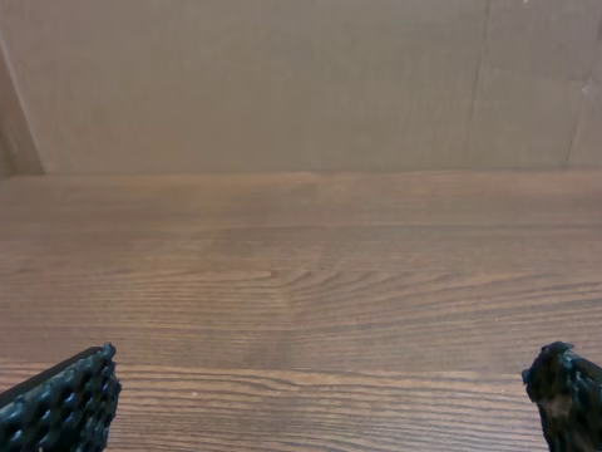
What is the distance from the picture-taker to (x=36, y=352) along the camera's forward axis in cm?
33.4

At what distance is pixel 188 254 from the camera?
44.4 cm

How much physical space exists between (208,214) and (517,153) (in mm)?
446

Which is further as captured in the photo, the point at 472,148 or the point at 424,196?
the point at 472,148

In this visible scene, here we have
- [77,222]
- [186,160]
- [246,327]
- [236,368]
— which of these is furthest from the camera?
[186,160]

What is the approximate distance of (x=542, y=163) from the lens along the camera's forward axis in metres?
0.587

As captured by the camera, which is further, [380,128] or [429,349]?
[380,128]

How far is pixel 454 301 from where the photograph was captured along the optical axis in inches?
13.92

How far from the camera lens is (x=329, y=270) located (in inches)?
15.93

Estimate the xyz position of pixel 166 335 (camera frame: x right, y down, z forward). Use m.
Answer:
(-0.112, 0.091, 0.340)

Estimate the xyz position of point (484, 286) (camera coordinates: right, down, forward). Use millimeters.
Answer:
(169, 56, 368)

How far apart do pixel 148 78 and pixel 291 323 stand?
17.08 inches

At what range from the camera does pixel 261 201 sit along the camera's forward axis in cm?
54.3

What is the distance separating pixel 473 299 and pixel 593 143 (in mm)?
385

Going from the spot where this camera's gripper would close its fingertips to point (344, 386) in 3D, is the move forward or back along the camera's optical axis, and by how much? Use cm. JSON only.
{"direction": "forward", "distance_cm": 19.1}

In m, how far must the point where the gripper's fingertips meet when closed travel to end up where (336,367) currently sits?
0.219

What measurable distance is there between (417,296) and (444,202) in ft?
0.631

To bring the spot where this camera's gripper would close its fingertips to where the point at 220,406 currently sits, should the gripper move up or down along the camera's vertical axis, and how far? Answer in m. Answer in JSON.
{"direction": "down", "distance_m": 0.090}

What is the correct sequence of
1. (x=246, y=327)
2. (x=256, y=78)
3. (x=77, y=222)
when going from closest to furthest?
(x=246, y=327), (x=77, y=222), (x=256, y=78)

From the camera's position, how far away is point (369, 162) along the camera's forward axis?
0.611 m

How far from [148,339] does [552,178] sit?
545 mm

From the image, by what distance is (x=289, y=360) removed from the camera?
0.309m

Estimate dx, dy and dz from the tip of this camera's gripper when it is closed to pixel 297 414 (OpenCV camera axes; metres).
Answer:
(-0.004, 0.092, 0.175)

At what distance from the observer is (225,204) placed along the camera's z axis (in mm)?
541

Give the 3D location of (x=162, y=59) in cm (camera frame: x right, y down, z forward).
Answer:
(-19.3, -23.2, 57.1)

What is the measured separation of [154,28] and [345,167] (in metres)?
0.326

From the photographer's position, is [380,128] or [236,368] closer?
[236,368]
